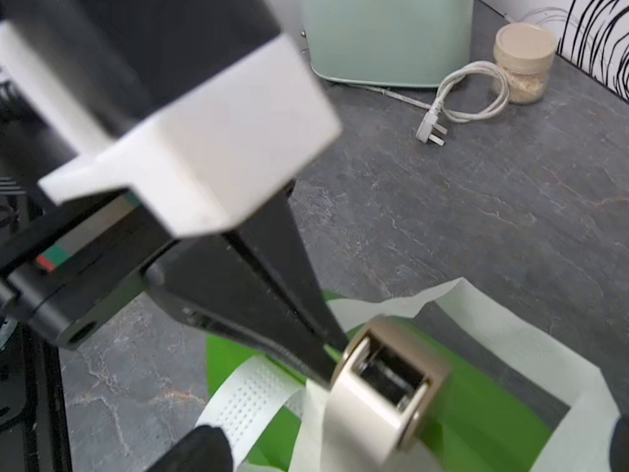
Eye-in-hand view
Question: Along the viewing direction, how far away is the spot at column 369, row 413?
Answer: About 11.8 centimetres.

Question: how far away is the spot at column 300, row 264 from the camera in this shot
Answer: Roughly 15.2 centimetres.

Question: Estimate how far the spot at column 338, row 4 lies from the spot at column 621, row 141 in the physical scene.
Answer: Close to 39.2 centimetres.

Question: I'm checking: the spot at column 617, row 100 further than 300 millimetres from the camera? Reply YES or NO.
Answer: YES

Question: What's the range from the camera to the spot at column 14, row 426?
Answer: Approximately 44.2 centimetres.

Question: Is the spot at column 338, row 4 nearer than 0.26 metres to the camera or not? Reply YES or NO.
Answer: NO

